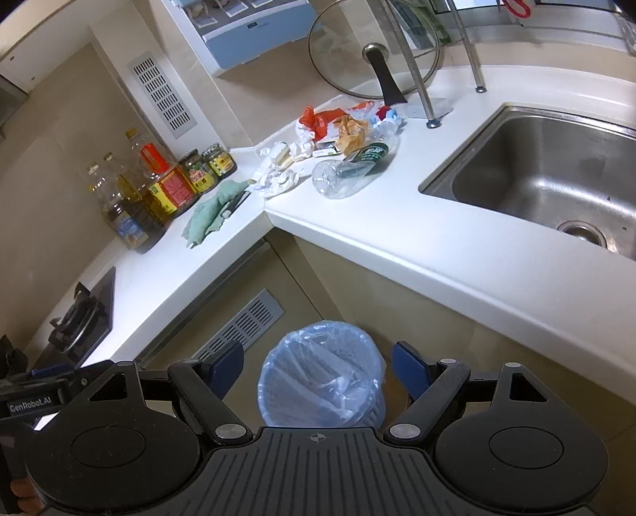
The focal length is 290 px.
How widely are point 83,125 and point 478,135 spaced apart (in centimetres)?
107.3

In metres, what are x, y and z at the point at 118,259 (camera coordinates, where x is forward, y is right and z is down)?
(0.835, -0.640, -0.048)

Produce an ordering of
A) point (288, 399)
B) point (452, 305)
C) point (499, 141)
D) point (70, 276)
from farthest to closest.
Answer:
point (70, 276) → point (288, 399) → point (499, 141) → point (452, 305)

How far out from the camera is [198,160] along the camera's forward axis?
2.464 ft

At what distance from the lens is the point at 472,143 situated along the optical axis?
40.4 cm

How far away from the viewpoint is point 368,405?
0.42 m

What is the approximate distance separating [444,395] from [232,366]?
0.274ft

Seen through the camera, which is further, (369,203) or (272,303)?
(272,303)

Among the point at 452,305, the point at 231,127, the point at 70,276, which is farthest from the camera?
the point at 70,276

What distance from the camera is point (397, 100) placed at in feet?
2.09

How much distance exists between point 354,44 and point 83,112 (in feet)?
2.88

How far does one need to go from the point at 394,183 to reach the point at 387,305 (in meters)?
0.18

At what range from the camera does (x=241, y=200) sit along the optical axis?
1.948 feet

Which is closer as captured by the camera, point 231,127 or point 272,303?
point 272,303

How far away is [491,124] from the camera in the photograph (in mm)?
425

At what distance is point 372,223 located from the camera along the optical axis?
0.34 meters

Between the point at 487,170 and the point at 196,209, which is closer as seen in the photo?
the point at 487,170

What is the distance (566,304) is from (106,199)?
87.0cm

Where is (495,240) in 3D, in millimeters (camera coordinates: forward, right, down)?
(239, 169, -31)

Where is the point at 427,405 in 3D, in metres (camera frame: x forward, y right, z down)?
(0.066, 0.029, 0.033)

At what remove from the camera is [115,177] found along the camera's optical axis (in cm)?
61.1

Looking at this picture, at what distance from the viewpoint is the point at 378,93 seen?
2.459 ft

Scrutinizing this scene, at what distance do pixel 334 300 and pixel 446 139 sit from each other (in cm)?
42.6
